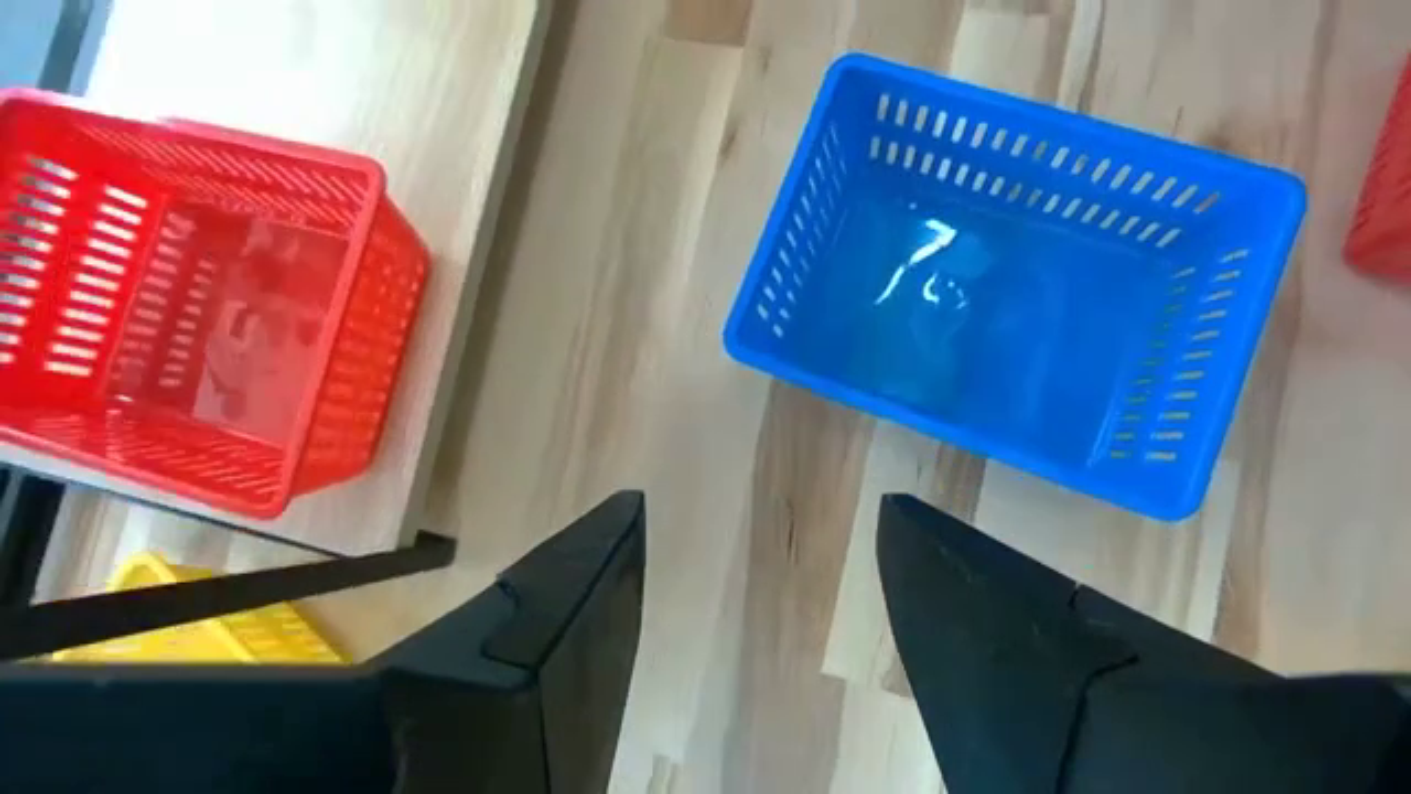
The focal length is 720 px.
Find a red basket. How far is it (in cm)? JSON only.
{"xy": [212, 252], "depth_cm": 29.1}
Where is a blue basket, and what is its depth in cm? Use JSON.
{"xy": [1010, 283], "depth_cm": 28.4}
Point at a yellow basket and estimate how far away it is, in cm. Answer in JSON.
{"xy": [267, 636], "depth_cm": 29.1}
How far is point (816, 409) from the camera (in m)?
0.291
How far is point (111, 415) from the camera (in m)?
0.275
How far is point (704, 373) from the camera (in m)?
0.300
